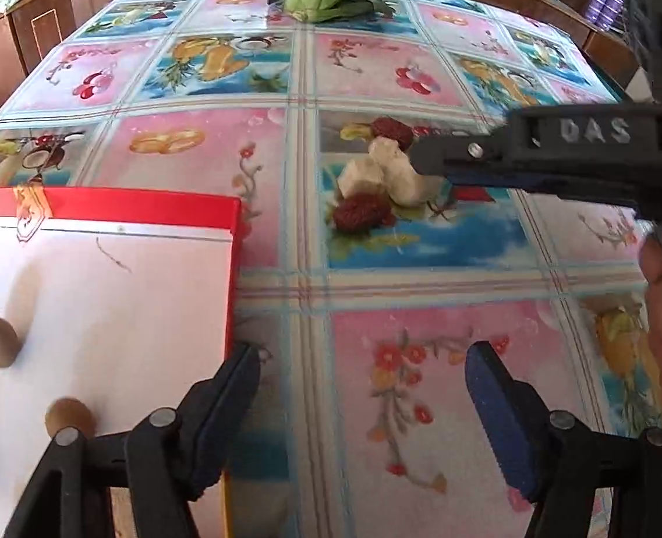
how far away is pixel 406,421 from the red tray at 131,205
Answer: 14.9 cm
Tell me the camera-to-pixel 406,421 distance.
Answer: 13.0 cm
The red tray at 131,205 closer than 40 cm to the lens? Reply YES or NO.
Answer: YES
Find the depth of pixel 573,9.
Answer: 92.7 cm
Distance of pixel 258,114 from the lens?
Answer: 21.5 cm
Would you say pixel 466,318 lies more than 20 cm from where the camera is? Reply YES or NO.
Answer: NO
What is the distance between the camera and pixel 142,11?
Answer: 31.5 cm
